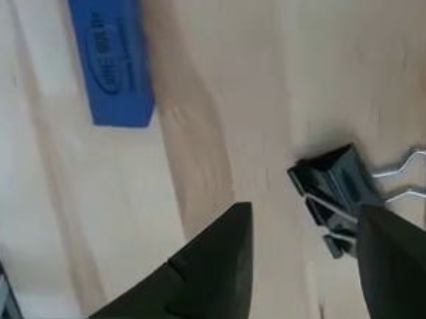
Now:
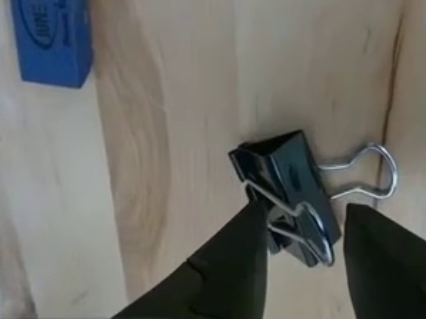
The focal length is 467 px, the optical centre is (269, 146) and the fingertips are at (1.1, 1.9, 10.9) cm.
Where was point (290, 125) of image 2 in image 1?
[342, 140]
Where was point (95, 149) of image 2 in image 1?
[162, 179]
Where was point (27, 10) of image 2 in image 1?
[95, 63]
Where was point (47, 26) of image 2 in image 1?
[114, 75]
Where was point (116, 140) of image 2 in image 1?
[181, 169]
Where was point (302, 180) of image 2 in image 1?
[359, 189]
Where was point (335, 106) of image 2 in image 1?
[381, 119]
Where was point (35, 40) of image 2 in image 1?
[103, 88]
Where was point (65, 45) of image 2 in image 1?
[130, 90]
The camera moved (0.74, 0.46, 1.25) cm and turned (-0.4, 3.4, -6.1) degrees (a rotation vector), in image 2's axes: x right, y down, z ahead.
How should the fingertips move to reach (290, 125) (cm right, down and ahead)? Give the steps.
Same point in image 1: (342, 140)
Lens distortion: small
With the camera's turn undone = (342, 140) rotated by (0.4, -3.4, 6.1) degrees = (314, 143)
Parallax in x = 314 - 290 = 24 px
Pixels from centre = 314 - 269 = 45 px
Depth = (focal length × move right - pixels from centre × move ahead) / parallax = (467 × 0.74 - 45 × 1.25) / 24 = (345.58 - 56.25) / 24 = 289.33 / 24 = 12.1 cm
Right of the camera = (x - centre x) × depth / focal length = (290 - 269) × 12.1 / 467 = 0.5 cm
Down from the camera = (y - centre y) × depth / focal length = (125 - 146) × 12.1 / 467 = -0.5 cm
From the fingertips = (right, down, depth) - fingertips = (0.5, -0.5, 12.1) - (1.1, 1.9, 10.9) = (-0.6, -2.4, 1.2) cm
Is that point where the fingertips would close? no
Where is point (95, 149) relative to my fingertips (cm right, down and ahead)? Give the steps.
Same point in image 1: (162, 179)
Lens distortion: small
With the camera's turn undone = (162, 179) rotated by (0.4, -3.4, 6.1) degrees = (130, 163)
Parallax in x = 130 - 95 = 35 px
Pixels from centre = 130 - 269 = -139 px
Depth = (focal length × move right - pixels from centre × move ahead) / parallax = (467 × 0.74 - (-139) × 1.25) / 35 = (345.58 - (-173.75)) / 35 = 519.33 / 35 = 14.8 cm
Right of the camera = (x - centre x) × depth / focal length = (95 - 269) × 14.8 / 467 = -5.5 cm
Down from the camera = (y - centre y) × depth / focal length = (149 - 146) × 14.8 / 467 = 0.1 cm
From the fingertips = (right, down, depth) - fingertips = (-5.5, 0.1, 14.8) - (1.1, 1.9, 10.9) = (-6.6, -1.8, 3.9) cm
Is that point where the fingertips would close? no
